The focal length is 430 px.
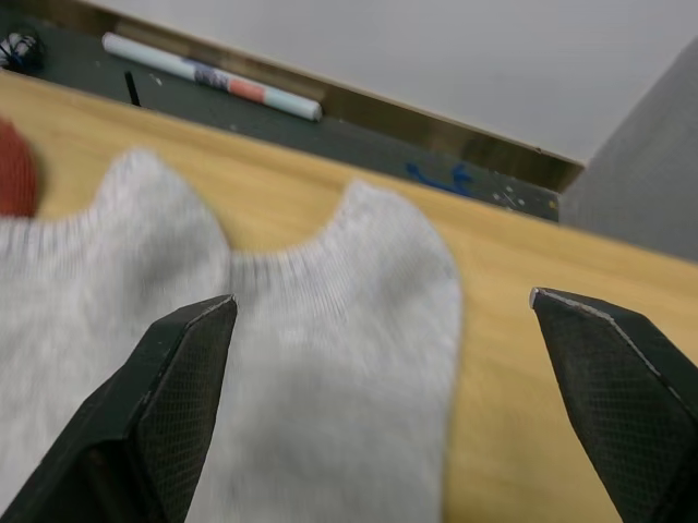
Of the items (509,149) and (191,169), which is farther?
(509,149)

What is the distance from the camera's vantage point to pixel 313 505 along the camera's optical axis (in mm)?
110

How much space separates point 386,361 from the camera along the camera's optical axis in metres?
0.137

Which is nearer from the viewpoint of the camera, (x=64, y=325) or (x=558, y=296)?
(x=558, y=296)

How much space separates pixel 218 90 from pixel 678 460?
3.720 feet

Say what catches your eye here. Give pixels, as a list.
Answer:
- outermost grey sock (273, 361)

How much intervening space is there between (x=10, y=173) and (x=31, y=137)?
0.022m

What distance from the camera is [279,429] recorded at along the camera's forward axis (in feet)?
0.390

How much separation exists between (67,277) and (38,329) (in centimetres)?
1.9

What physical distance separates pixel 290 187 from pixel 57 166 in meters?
0.093

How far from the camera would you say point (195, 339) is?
0.256 feet

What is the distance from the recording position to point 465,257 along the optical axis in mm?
162

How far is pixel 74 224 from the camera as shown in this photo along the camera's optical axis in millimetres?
149

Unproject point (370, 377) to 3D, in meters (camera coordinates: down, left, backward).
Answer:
(0.037, -0.006, -0.133)

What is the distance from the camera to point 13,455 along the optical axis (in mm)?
111

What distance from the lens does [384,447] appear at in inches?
4.76

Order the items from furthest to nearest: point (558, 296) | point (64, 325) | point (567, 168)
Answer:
point (567, 168) → point (64, 325) → point (558, 296)

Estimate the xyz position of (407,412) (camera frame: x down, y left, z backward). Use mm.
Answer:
(47, -17, -128)
